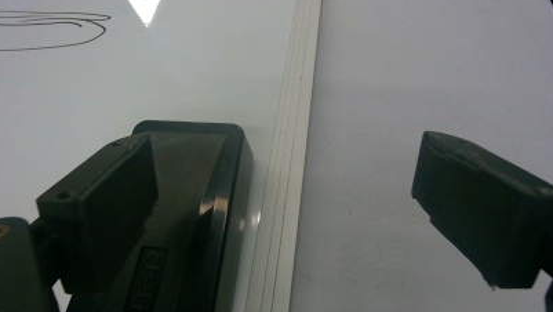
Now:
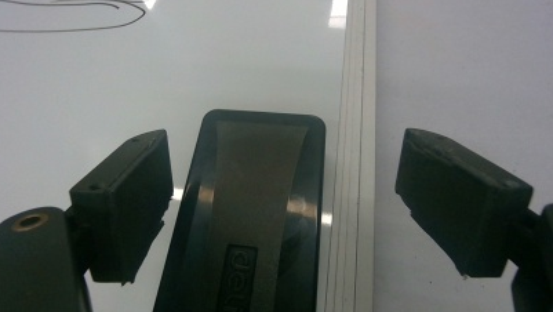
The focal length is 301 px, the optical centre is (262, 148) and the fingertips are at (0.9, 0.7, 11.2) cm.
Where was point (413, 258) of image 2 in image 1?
[338, 259]
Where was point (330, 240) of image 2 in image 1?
[256, 242]
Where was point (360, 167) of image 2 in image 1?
[289, 173]
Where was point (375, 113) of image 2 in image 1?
[308, 120]
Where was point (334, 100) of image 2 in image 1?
[272, 107]
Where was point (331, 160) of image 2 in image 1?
[263, 166]
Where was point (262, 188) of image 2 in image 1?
[178, 193]
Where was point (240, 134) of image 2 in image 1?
[164, 143]
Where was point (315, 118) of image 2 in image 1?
[235, 126]
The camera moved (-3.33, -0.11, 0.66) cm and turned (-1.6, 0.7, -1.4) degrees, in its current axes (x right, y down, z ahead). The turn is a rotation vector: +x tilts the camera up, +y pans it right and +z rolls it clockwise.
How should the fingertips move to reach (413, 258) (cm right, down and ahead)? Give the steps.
Same point in image 1: (338, 259)
Lens distortion: small
Without the rotation = (338, 259) rotated by (1.6, -0.7, 1.4) degrees = (331, 251)
Shift in x = 331 - 413 = -82 px
Pixels from centre = 331 - 262 = 69 px
Depth = (focal length * move right - pixels from centre * move ahead) / shift = (301 * (-3.33) - 69 * 0.66) / (-82) = (-1002.33 - 45.54) / (-82) = -1047.87 / (-82) = 12.8 cm
Right of the camera = (x - centre x) * depth / focal length = (413 - 262) * 12.8 / 301 = 6.4 cm
Down from the camera = (y - centre y) * depth / focal length = (258 - 148) * 12.8 / 301 = 4.7 cm
From the fingertips = (right, down, depth) - fingertips = (6.4, 4.7, 12.8) - (0.9, 0.7, 11.2) = (5.5, 4.0, 1.6) cm
If I closed now, would that point be between the fingertips? no
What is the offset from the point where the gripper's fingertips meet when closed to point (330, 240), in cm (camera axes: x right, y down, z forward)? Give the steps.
Same point in image 1: (256, 242)
Lens distortion: small
Without the rotation = (256, 242) rotated by (1.6, -0.7, 1.4) degrees = (250, 233)
Shift in x = 250 - 330 = -80 px
Pixels from centre = 250 - 262 = -12 px
Depth = (focal length * move right - pixels from centre * move ahead) / shift = (301 * (-3.33) - (-12) * 0.66) / (-80) = (-1002.33 - (-7.92)) / (-80) = -994.41 / (-80) = 12.4 cm
Right of the camera = (x - centre x) * depth / focal length = (330 - 262) * 12.4 / 301 = 2.8 cm
Down from the camera = (y - centre y) * depth / focal length = (240 - 148) * 12.4 / 301 = 3.8 cm
From the fingertips = (right, down, depth) - fingertips = (2.8, 3.8, 12.4) - (0.9, 0.7, 11.2) = (1.9, 3.1, 1.2) cm
If I closed now, would that point be between the fingertips? no
